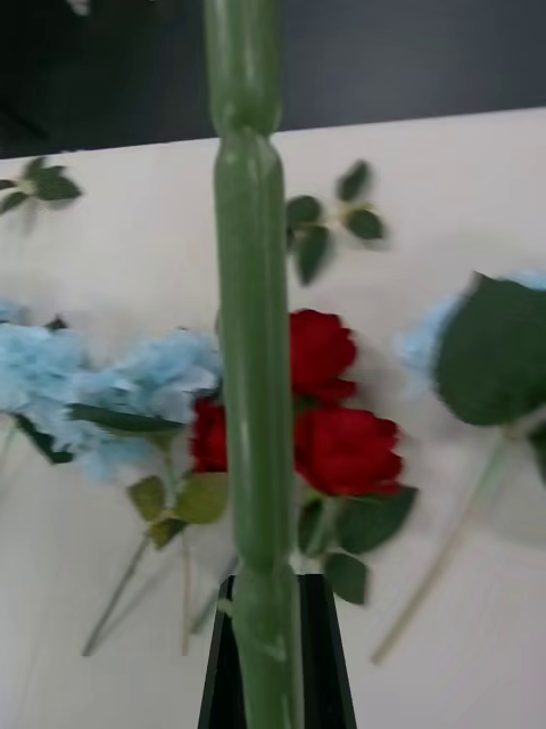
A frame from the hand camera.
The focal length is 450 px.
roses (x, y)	(347, 450)
